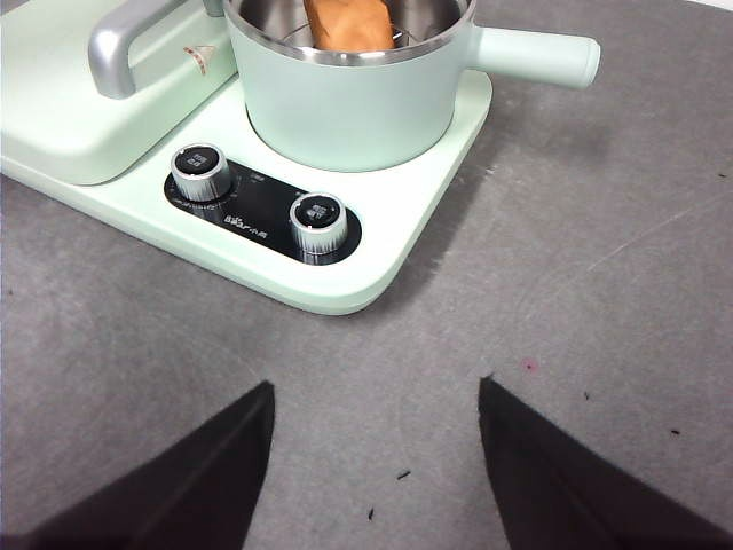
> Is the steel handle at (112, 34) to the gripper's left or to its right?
left
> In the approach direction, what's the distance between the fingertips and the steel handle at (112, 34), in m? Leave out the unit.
0.238
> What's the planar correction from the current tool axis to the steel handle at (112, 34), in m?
left: 0.158, up: 0.093
